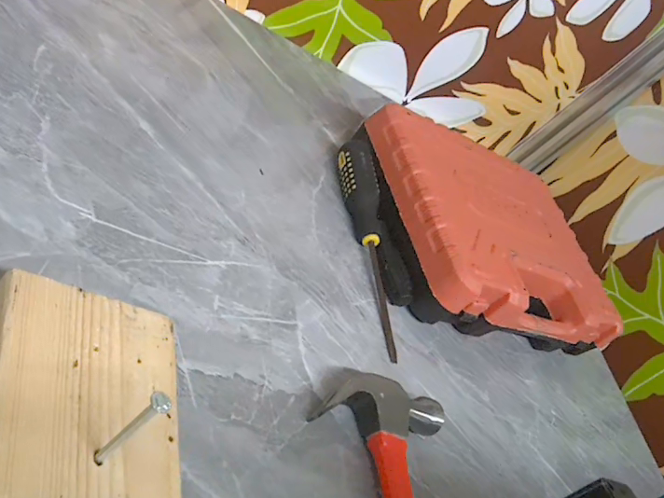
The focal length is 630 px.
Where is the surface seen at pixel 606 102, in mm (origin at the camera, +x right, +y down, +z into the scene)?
(335, -170, 887)

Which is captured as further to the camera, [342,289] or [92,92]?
[342,289]

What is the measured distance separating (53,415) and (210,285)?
0.163 metres

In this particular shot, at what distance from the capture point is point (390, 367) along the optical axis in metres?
0.460

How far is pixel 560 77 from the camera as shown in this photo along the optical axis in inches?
34.07

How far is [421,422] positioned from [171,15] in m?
0.360

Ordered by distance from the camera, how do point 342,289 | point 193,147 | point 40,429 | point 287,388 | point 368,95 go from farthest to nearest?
point 368,95 > point 342,289 > point 193,147 > point 287,388 > point 40,429

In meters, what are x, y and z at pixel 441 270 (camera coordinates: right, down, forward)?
(0.077, 0.017, 0.497)

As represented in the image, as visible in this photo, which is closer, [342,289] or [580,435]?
[342,289]

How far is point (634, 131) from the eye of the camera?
0.876 m

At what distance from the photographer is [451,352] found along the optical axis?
53.1 centimetres

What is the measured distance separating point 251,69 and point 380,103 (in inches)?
7.99

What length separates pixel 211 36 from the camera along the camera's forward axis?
0.544 metres

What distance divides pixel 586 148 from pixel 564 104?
0.062 m

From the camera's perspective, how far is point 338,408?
39.5cm

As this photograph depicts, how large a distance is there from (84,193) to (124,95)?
0.331 ft

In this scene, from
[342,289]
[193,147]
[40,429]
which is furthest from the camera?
[342,289]

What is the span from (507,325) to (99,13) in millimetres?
397

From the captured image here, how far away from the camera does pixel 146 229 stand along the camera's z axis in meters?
0.361

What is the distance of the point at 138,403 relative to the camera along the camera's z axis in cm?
24.5

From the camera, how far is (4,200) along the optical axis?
0.983 feet

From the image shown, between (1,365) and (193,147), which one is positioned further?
(193,147)

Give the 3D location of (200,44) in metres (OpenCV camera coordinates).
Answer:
(-0.113, -0.159, 0.524)
